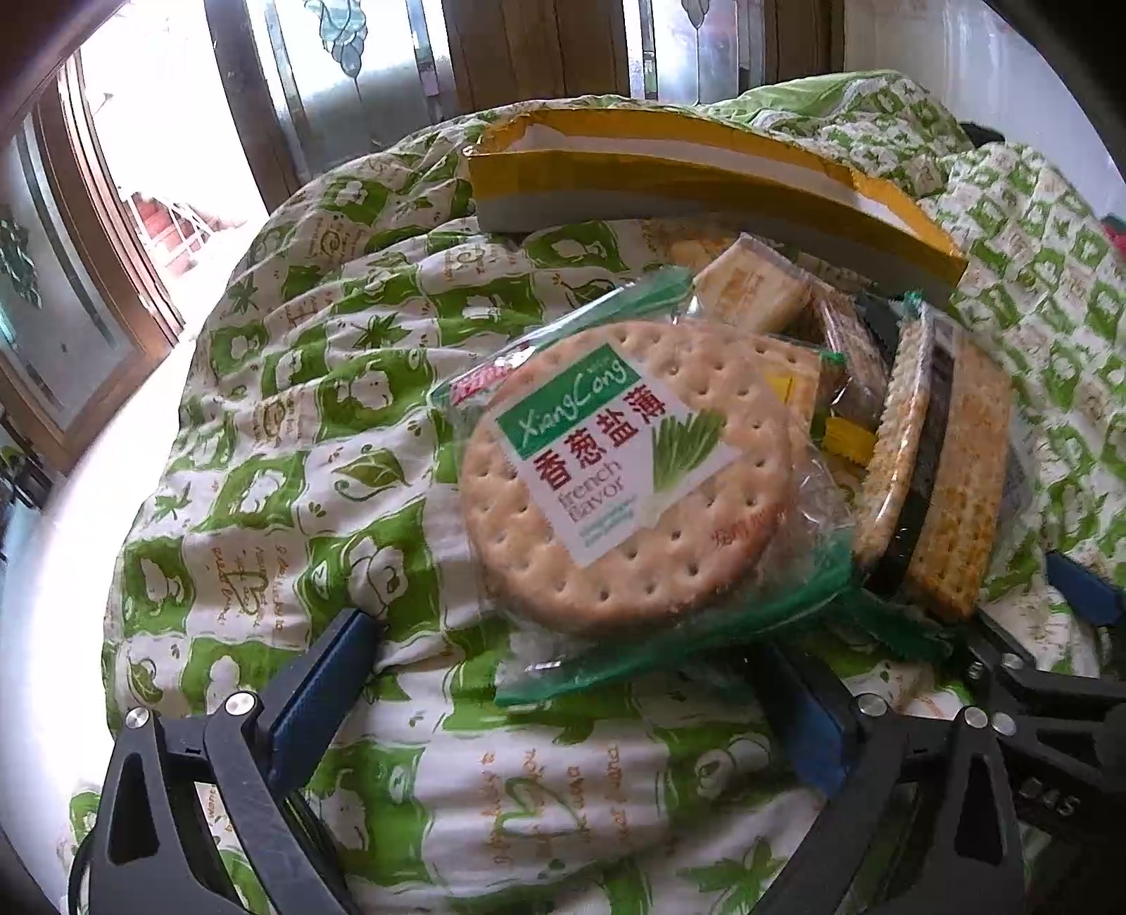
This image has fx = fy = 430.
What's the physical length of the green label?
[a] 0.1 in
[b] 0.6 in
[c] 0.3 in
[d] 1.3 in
d
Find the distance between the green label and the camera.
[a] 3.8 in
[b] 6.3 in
a
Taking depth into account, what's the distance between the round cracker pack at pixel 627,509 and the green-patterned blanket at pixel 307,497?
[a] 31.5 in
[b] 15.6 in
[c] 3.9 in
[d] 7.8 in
c
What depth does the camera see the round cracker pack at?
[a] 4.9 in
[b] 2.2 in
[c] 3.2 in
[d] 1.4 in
c
